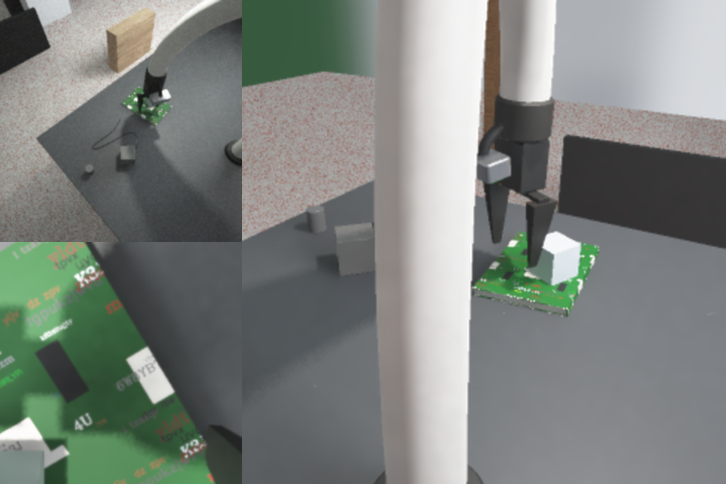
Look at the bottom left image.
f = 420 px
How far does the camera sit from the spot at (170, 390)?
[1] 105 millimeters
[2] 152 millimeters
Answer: 2
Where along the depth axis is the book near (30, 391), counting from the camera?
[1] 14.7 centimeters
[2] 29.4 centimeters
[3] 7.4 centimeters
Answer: 1
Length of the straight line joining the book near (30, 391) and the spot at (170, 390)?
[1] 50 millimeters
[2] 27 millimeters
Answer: 1
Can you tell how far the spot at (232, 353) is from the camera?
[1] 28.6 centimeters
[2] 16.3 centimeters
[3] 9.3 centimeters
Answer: 2
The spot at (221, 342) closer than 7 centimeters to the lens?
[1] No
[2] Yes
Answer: 1
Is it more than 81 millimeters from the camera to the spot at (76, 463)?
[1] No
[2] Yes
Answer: 2
